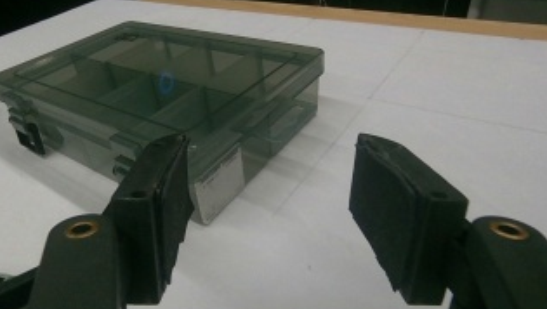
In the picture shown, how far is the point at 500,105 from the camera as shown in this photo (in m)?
0.270

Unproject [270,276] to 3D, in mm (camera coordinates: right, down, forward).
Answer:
(-2, 54, 167)

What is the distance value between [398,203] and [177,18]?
0.473 meters

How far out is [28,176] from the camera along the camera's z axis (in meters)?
0.234

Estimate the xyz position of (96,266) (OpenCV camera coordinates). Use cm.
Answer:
(-2.8, 1.8, 5.7)

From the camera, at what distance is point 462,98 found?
280mm

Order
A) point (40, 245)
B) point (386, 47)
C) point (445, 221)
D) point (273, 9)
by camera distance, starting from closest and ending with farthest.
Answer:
point (445, 221)
point (40, 245)
point (386, 47)
point (273, 9)

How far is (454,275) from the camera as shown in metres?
0.075

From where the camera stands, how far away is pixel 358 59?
13.44 inches

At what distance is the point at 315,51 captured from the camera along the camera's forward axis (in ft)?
0.803

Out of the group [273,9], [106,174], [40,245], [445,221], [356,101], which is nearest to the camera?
[445,221]

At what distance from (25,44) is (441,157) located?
1.591 ft

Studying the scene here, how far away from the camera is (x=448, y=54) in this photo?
33.7cm

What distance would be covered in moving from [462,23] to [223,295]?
0.407 meters

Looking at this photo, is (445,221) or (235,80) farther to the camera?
(235,80)

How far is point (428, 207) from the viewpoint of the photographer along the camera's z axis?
0.074m

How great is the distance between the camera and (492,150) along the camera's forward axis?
0.233m

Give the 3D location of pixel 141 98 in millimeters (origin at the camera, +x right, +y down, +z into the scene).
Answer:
(-89, -38, 249)

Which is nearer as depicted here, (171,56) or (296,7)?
(171,56)

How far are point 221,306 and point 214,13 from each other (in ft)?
1.390

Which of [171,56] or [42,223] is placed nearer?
[42,223]

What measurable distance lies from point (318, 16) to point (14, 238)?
1.437ft

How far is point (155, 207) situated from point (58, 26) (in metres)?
0.536
